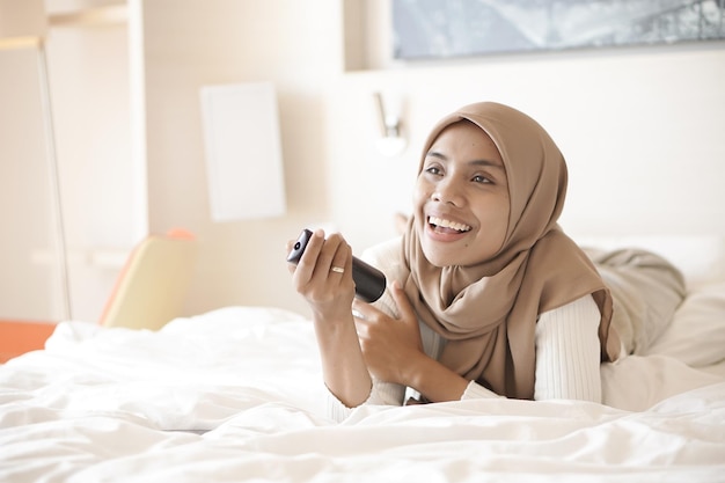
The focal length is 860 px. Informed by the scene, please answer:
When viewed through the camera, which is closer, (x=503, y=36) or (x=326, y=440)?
(x=326, y=440)

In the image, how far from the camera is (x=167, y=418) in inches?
57.0

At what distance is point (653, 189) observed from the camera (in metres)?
3.03

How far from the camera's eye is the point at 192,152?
3.78m

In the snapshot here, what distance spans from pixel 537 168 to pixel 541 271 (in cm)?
20

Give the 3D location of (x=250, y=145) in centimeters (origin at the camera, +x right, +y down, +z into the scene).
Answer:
(-46, -39, 351)

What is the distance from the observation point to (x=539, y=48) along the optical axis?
3.22 meters

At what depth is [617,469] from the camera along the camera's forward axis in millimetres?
1125

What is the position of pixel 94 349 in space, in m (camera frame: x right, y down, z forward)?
(-0.64, 0.26, 2.05)

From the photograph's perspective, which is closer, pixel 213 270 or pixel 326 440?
pixel 326 440

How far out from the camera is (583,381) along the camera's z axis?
1544mm

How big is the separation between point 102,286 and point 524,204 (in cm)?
303

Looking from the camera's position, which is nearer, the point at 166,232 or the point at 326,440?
the point at 326,440

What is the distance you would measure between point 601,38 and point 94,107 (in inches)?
94.3

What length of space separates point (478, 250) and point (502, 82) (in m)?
1.71

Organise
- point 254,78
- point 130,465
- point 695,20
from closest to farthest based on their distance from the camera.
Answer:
point 130,465
point 695,20
point 254,78

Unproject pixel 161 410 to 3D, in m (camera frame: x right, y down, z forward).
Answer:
(-0.34, 0.29, 1.47)

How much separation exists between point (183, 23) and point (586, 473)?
309 cm

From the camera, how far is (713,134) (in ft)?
9.66

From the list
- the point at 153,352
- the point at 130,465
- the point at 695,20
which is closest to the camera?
the point at 130,465

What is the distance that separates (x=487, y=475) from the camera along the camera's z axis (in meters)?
1.09

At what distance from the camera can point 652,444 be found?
1.21 metres

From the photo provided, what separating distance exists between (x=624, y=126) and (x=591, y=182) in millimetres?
227
